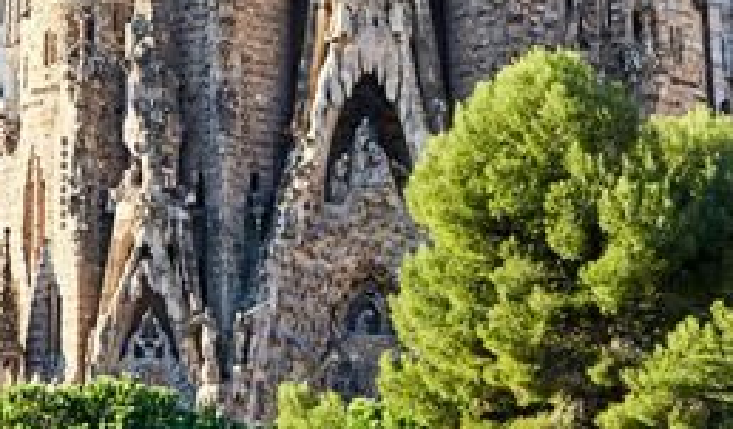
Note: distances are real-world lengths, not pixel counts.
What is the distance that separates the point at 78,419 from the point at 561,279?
595 cm

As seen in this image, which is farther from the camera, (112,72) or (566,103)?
(112,72)

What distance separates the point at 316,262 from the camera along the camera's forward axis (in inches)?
1329

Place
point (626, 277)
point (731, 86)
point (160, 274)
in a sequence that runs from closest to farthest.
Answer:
point (626, 277), point (160, 274), point (731, 86)

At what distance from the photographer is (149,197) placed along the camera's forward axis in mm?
33707

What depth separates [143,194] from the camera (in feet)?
111

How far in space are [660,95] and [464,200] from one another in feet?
41.8

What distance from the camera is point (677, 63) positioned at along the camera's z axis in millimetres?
36262

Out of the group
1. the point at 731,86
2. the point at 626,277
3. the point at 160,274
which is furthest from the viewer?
the point at 731,86

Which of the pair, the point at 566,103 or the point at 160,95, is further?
the point at 160,95

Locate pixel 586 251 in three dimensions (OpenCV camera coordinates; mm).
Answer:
(2535, 423, 23024)

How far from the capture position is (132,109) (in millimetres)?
34298

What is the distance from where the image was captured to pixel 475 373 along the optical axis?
2338 cm

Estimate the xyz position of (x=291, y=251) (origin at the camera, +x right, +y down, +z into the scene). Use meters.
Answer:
(-1.28, 0.63, 33.58)

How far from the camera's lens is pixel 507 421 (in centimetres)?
2345

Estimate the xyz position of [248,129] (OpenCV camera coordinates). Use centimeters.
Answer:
(-210, -152, 3525)

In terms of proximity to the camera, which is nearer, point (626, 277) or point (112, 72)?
point (626, 277)

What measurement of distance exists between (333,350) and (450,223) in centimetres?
1055

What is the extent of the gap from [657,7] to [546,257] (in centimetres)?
1417

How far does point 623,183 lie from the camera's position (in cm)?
2256

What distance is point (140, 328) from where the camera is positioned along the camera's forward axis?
33.7 metres

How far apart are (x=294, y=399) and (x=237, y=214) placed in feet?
35.0

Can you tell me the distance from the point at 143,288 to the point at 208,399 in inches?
96.0
